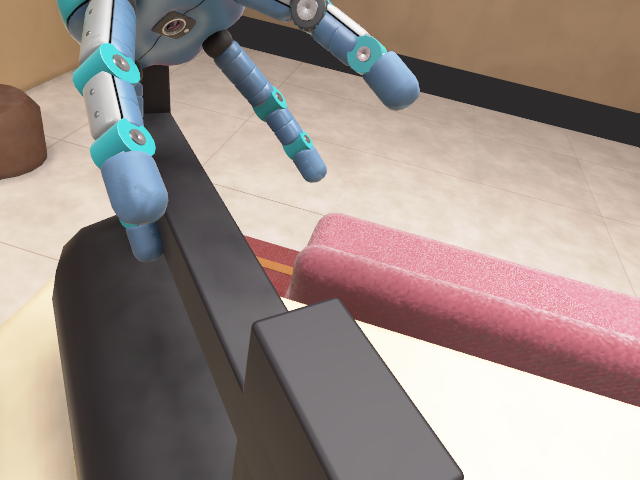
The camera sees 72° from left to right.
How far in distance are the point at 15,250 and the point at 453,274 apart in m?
1.520

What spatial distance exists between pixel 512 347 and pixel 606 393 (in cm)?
19.6

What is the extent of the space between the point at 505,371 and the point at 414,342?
109 mm

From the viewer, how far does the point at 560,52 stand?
3.778 m

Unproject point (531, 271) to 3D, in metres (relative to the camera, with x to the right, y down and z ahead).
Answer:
(0.561, 0.084, 1.161)

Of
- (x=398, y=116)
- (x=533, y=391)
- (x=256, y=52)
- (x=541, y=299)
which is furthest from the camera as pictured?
(x=256, y=52)

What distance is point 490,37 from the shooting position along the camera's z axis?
151.28 inches

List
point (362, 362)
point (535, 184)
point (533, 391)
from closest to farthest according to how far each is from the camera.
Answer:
point (362, 362) < point (533, 391) < point (535, 184)

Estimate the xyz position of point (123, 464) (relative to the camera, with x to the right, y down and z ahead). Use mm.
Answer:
(-103, 117, 228)

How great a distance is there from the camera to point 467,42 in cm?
391.1

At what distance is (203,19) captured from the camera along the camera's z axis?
8.02 inches

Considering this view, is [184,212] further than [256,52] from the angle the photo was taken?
No

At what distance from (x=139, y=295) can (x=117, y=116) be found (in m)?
0.194

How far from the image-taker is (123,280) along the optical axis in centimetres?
30.9

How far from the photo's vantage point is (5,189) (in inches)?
71.85

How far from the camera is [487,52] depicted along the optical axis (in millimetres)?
3919

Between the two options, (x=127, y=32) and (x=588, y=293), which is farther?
(x=588, y=293)

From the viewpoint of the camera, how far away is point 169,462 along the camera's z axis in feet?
0.738

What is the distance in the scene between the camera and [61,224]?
67.81 inches

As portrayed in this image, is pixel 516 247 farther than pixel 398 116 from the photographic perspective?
No

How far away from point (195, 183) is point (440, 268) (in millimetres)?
964

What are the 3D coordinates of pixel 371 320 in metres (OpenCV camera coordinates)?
(0.098, 0.153, 0.834)

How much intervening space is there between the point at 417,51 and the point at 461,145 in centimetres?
167.1
